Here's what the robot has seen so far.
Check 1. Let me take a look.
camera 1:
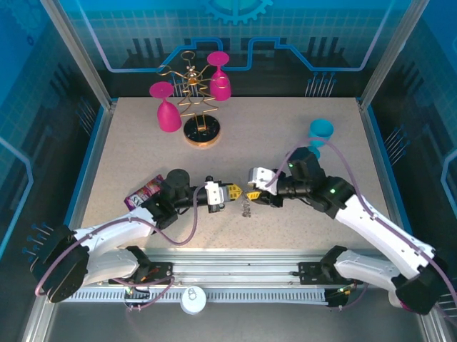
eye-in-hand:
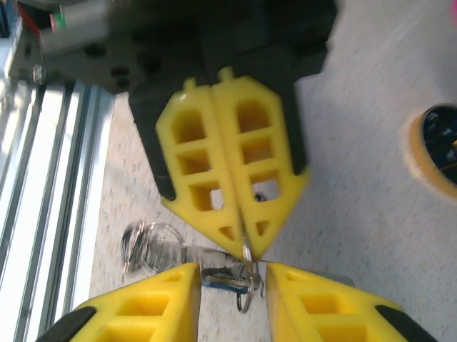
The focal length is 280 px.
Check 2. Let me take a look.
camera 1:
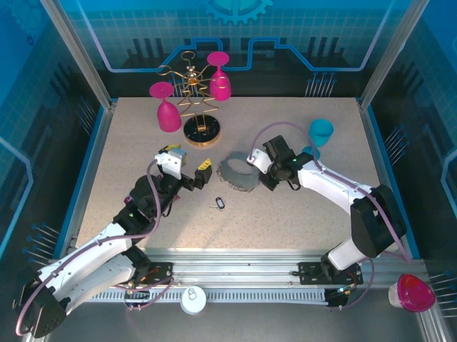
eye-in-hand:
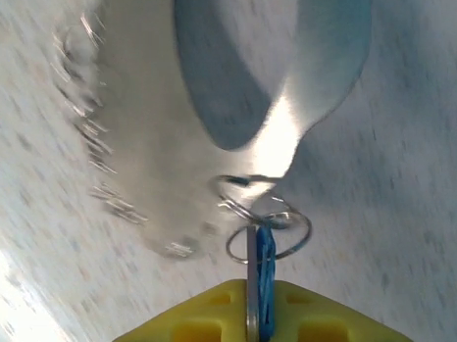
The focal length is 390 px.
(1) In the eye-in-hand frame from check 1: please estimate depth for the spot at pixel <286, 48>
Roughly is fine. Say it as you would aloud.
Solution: Eighty-one millimetres
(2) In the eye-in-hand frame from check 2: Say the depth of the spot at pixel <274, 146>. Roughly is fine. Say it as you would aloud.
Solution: One hundred seventy-eight millimetres
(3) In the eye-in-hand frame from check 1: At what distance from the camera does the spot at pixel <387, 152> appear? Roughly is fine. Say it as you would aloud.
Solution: Four hundred one millimetres
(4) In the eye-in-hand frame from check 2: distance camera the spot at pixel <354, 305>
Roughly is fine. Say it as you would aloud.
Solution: One hundred eighty-seven millimetres
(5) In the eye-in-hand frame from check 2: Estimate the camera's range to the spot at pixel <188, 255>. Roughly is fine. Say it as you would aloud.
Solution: One hundred seventy-eight millimetres
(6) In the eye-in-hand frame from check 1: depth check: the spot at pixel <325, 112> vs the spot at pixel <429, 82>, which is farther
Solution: The spot at pixel <429, 82>
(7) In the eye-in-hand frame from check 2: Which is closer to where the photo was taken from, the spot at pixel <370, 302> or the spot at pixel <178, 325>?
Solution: The spot at pixel <178, 325>
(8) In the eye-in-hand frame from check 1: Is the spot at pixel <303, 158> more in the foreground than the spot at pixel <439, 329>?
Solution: Yes
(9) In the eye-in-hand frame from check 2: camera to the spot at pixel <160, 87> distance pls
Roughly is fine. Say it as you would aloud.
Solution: One hundred seventy-seven millimetres
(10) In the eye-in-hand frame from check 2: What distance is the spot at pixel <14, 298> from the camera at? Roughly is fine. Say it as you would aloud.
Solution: One hundred seventy-one millimetres
